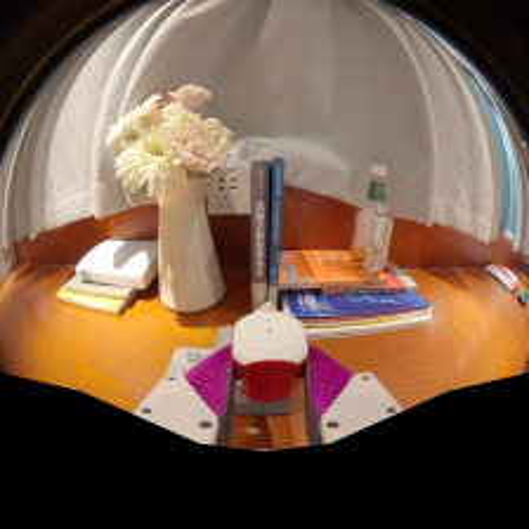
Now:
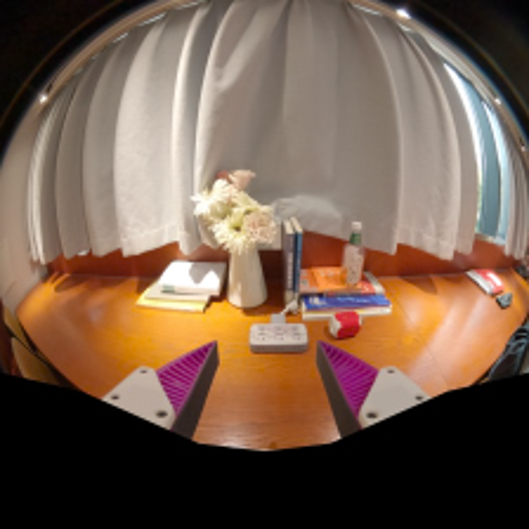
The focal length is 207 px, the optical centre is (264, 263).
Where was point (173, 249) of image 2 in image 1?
[106, 223]
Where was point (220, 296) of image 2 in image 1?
[149, 291]
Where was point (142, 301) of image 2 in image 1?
[61, 293]
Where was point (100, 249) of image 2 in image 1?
[35, 226]
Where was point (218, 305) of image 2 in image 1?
[144, 306]
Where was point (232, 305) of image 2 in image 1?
[164, 307]
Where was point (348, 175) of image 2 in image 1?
[354, 113]
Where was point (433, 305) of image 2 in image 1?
[471, 306]
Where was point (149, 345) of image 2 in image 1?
[49, 356]
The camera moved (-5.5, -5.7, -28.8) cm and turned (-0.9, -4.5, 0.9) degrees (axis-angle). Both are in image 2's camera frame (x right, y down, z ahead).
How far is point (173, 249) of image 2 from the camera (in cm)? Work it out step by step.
In image 1: (106, 223)
Lens distortion: too large to triangulate
Depth by eye ≈ 77.7 cm
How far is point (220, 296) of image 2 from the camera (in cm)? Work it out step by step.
In image 1: (149, 291)
Lens distortion: too large to triangulate
Depth by eye ≈ 70.3 cm
